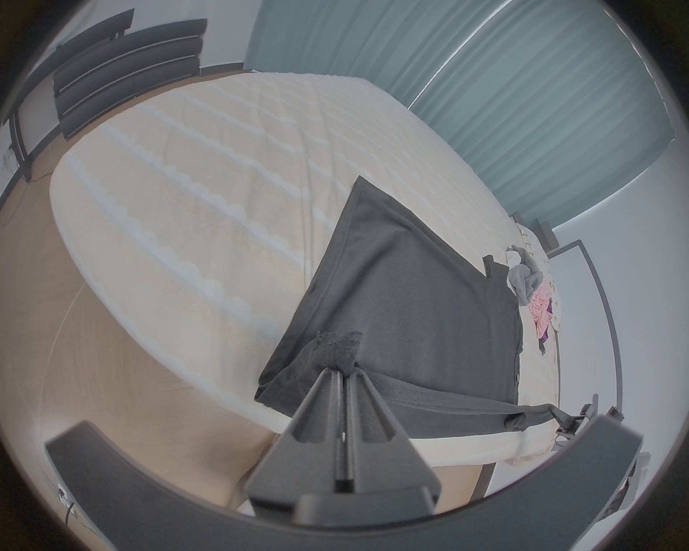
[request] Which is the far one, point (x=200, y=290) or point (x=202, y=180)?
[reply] Point (x=202, y=180).
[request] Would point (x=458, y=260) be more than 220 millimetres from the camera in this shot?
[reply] Yes.
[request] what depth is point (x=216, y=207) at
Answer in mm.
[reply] 167 millimetres.
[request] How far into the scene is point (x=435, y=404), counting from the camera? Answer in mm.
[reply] 197 millimetres.
